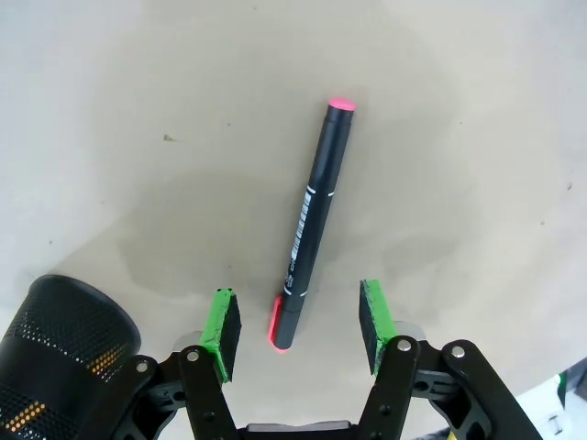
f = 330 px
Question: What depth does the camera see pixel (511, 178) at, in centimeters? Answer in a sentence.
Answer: Pixel (511, 178) has a depth from the camera of 13.0 centimeters.

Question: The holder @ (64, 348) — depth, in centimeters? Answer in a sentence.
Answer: The holder @ (64, 348) is at a depth of 12.2 centimeters.

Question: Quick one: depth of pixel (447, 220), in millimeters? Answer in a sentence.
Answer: The camera sees pixel (447, 220) at a depth of 141 millimeters.

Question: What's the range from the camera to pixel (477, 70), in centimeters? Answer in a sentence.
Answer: In camera coordinates, pixel (477, 70) has a depth of 10.3 centimeters.

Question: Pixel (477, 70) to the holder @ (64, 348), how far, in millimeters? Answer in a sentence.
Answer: In the real scene, pixel (477, 70) and the holder @ (64, 348) are separated by 213 millimeters, point to point.

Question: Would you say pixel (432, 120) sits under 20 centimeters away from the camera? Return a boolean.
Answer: True

